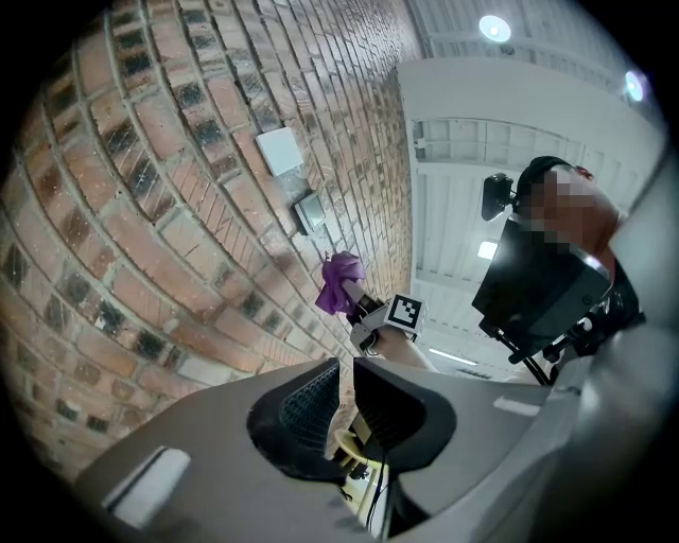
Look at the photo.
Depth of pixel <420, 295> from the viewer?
2.485m
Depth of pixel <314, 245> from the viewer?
0.439m
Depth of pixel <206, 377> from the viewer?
0.242m
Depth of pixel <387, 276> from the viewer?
1.045m
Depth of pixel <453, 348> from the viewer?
3.027m
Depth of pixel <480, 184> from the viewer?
1.053m
